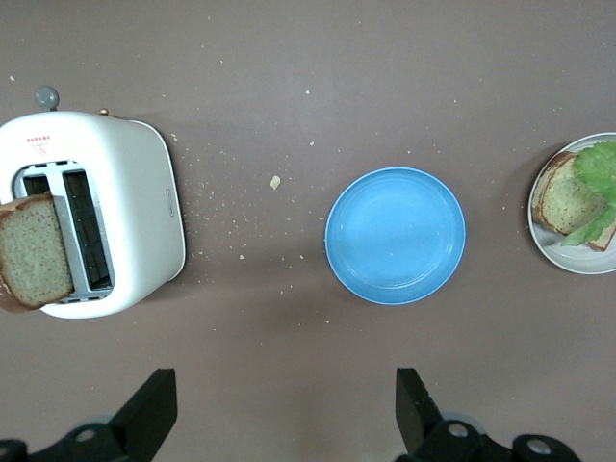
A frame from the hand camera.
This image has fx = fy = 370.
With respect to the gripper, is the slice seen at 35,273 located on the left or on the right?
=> For alignment with the slice seen at 35,273, the direction of travel is left.
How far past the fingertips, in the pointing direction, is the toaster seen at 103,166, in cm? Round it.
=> The approach-axis offset between the TCP and the toaster seen at 103,166 is 22 centimeters.
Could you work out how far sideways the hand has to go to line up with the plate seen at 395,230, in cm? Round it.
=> The lateral shift required before the jaws line up with the plate seen at 395,230 is 13 centimeters to the right.
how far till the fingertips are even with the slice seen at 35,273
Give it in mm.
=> In the gripper's forward direction, the gap from the tips to the slice seen at 35,273 measures 196 millimeters.
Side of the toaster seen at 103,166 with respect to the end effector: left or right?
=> The toaster seen at 103,166 lies to the gripper's left.
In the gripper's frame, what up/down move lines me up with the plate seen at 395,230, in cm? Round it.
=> The gripper's vertical error to the plate seen at 395,230, expressed in its own frame, is 4 centimeters up.
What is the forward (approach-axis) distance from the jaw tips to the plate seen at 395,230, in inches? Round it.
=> The along-axis distance from the fingertips to the plate seen at 395,230 works out to 15 inches.
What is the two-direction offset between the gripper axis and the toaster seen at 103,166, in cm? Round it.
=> The alignment correction needed for the toaster seen at 103,166 in the gripper's own frame is 20 centimeters to the left and 11 centimeters up.
